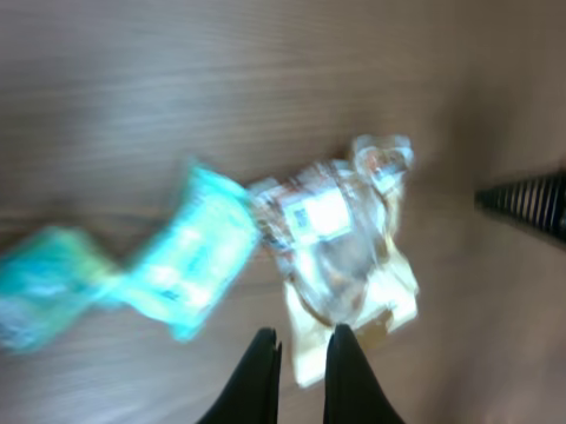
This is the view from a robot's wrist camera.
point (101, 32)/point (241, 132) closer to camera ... Point (101, 32).
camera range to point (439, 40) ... 0.369 meters.
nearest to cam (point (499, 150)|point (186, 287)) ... Point (186, 287).
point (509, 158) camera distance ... 0.451 meters.
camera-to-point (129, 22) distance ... 0.251 meters.
